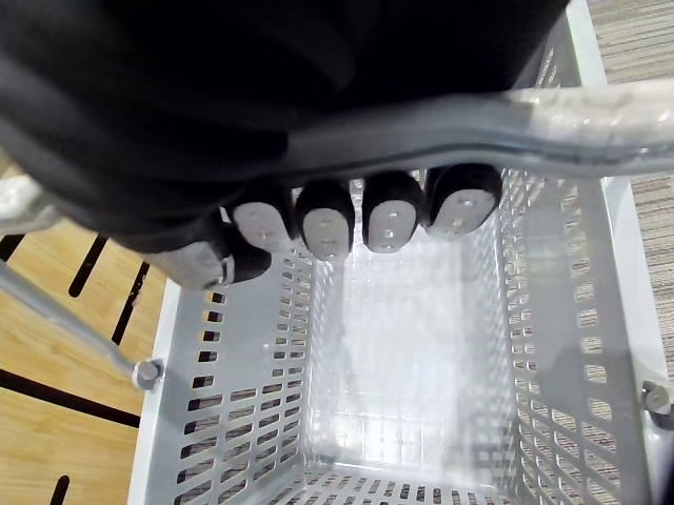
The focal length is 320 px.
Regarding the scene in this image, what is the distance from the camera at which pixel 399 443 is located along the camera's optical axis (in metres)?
0.32

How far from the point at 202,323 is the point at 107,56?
19.6 cm

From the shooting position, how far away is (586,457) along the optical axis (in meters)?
0.16

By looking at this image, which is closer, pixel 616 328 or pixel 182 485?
pixel 616 328

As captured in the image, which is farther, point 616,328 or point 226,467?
point 226,467

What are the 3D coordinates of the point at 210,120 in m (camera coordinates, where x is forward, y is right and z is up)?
(0.053, -0.020, 0.024)

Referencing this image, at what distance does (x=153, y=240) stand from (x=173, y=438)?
16.9 centimetres

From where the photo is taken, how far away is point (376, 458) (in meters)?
0.32

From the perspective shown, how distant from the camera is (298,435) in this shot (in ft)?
1.09

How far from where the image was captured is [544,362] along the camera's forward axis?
20.6 centimetres

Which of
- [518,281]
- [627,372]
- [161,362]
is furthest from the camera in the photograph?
[518,281]

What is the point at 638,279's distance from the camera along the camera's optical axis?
0.405 feet

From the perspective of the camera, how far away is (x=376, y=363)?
0.34 meters

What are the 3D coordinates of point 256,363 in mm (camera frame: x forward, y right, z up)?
(271, -61, -84)

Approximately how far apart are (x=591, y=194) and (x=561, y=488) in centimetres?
17.3

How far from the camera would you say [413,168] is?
0.08 metres

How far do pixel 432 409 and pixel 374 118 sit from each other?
323 millimetres

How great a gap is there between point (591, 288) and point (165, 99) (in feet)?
0.58

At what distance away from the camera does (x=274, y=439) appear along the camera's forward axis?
0.961 feet

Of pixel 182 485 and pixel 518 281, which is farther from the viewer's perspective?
pixel 518 281

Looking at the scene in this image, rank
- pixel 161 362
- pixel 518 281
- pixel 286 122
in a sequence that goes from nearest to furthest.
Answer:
1. pixel 286 122
2. pixel 161 362
3. pixel 518 281

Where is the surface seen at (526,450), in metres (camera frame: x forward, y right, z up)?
(0.267, 0.167, -0.157)

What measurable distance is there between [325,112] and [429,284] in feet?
1.02
